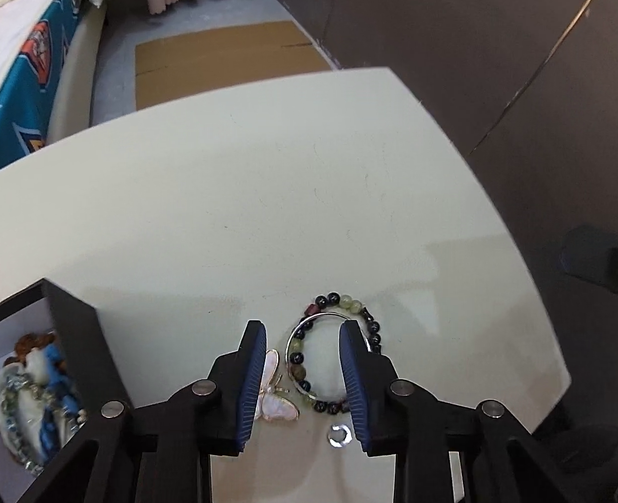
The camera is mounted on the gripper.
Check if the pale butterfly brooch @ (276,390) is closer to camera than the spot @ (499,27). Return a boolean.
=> True
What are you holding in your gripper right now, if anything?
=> Your gripper is open and doesn't appear to be holding anything.
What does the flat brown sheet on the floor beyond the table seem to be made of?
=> It seems to be made of cardboard.
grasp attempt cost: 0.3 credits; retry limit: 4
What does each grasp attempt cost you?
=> Each grasp attempt costs 0.3 credits.
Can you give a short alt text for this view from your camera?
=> A robot gripper reaches over a white table with a beaded bracelet, a butterfly-shaped piece and an open box of jewelry.
